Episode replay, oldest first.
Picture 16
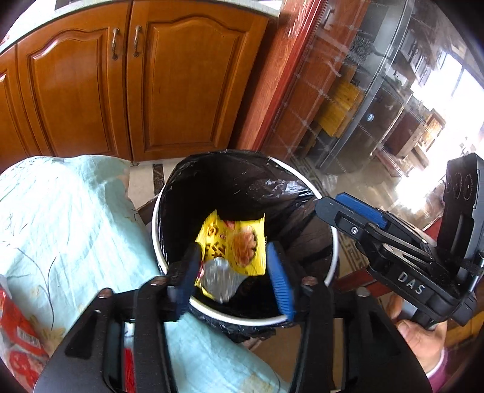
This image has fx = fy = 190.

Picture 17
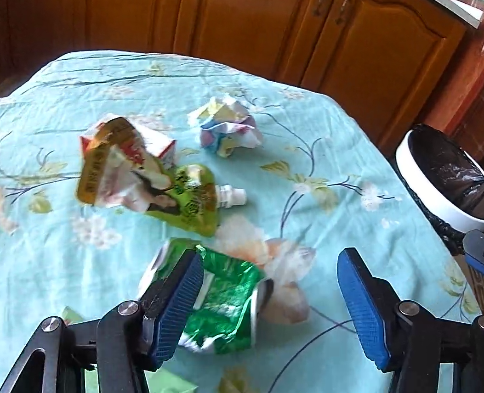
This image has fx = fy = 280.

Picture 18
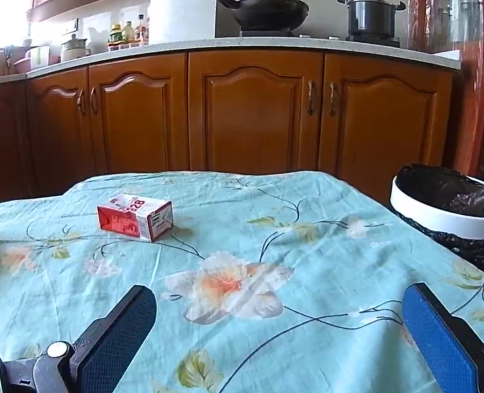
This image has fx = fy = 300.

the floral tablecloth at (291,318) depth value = 20.6 cm
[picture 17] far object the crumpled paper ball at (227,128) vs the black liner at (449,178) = The black liner
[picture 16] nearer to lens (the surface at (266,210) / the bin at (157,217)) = The bin at (157,217)
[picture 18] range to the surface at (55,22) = 154.6 cm
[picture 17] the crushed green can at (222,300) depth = 17.3 cm
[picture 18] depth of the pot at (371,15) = 93.5 cm
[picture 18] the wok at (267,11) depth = 99.5 cm
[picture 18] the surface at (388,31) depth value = 95.1 cm
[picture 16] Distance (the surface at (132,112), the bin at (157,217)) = 60.5 cm
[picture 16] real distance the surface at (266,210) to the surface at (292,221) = 4.4 cm
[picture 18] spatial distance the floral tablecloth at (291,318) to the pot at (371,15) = 117.1 cm
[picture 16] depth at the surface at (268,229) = 30.1 cm
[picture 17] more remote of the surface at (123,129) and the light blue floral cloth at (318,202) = The light blue floral cloth at (318,202)
